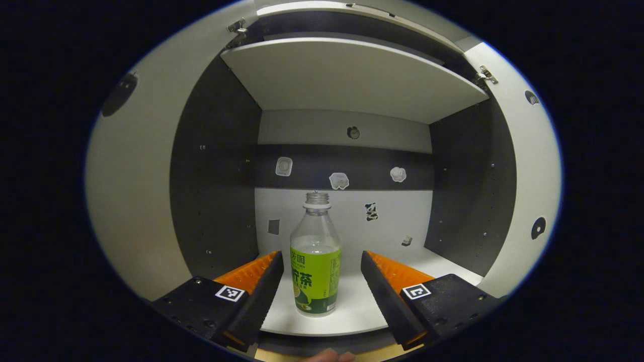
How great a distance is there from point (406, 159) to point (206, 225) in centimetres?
43.0

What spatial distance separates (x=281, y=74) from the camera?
211mm

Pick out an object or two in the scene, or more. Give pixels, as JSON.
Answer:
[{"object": "clear bottle", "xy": [316, 256]}]

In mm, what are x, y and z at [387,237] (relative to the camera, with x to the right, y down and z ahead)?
(169, 158, 368)

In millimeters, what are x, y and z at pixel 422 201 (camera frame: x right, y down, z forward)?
(269, 56, 366)

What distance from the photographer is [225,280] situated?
79mm

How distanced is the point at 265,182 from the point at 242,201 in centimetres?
8.2

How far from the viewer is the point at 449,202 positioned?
30.0cm

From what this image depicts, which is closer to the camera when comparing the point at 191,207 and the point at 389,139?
the point at 191,207

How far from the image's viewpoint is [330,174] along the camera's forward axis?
35.3 centimetres

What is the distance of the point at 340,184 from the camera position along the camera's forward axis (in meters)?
0.35

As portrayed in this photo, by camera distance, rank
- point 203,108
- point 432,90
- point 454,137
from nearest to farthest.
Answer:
point 203,108, point 432,90, point 454,137

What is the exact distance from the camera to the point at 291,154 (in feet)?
1.14

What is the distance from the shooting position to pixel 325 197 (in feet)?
0.57

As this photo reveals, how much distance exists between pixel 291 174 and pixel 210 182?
19.4 centimetres

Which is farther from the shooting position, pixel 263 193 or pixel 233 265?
pixel 263 193

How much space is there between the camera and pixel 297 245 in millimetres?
152

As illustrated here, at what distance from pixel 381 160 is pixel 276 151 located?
0.24 m
